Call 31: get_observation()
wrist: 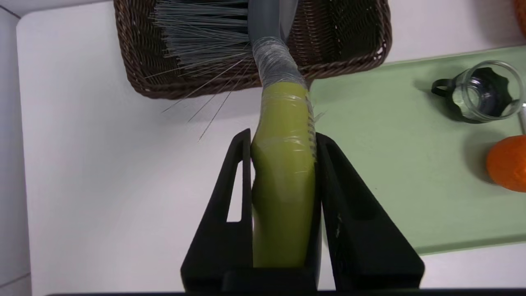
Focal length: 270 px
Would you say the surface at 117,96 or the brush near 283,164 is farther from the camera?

The surface at 117,96

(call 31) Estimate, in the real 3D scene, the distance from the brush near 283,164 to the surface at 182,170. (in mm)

About 311 millimetres

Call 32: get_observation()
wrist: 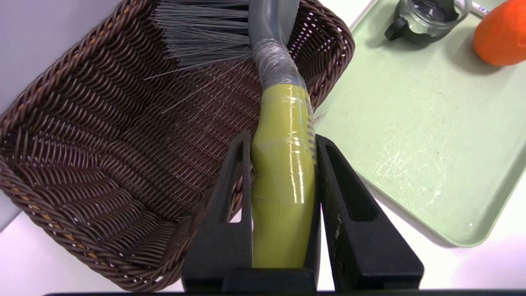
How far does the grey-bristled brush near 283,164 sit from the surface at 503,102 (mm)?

About 386 millimetres

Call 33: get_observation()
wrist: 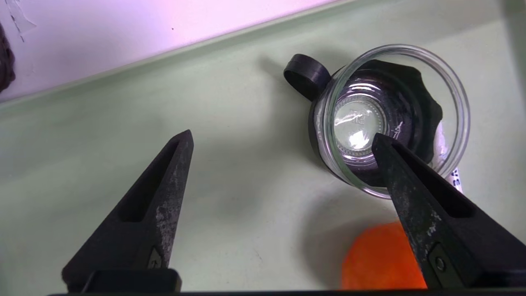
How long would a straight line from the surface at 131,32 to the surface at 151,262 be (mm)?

About 154 millimetres

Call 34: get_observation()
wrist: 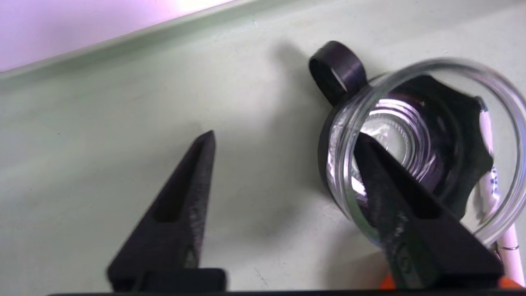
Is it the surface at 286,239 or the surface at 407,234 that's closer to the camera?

The surface at 407,234

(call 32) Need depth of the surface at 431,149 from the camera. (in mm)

About 324 millimetres

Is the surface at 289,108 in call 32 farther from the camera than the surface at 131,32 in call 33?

No

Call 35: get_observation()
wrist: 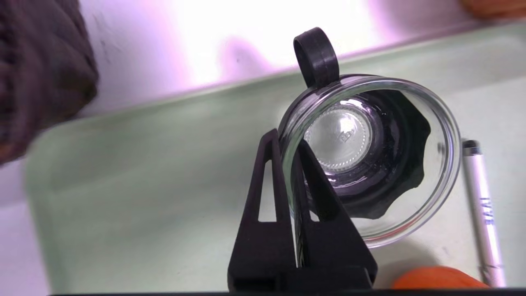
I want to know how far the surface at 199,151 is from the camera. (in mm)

About 191 millimetres

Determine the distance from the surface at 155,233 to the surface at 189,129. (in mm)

About 78 millimetres

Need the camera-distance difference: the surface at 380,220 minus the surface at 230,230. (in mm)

About -58 millimetres

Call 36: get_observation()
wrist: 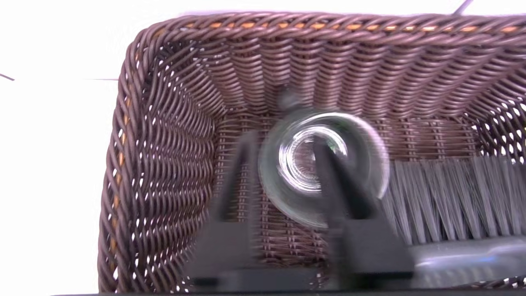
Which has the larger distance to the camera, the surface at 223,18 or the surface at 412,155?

The surface at 412,155

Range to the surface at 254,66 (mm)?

About 181 millimetres

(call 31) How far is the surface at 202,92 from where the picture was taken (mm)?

About 293 millimetres

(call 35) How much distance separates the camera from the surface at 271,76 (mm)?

About 195 millimetres

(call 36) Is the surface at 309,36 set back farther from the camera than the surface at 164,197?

No

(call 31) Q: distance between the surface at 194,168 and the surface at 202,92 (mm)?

About 134 millimetres

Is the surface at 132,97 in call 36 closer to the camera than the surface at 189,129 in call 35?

Yes

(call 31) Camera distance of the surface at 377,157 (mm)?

About 375 millimetres

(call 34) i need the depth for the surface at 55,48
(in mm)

About 136 millimetres

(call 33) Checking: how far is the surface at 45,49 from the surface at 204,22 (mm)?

About 102 millimetres

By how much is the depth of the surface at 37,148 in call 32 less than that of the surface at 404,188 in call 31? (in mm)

134 millimetres

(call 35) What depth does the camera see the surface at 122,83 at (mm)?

About 190 millimetres

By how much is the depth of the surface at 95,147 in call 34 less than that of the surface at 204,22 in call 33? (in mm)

32 millimetres

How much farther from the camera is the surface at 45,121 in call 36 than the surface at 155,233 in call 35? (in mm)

99 millimetres

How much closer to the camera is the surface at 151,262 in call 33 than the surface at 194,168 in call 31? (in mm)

312 millimetres

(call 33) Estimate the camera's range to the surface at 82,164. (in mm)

About 168 millimetres

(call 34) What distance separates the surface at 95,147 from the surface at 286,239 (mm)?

About 116 millimetres

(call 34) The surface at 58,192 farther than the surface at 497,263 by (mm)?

About 74 millimetres

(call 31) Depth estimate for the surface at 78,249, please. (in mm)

About 377 millimetres

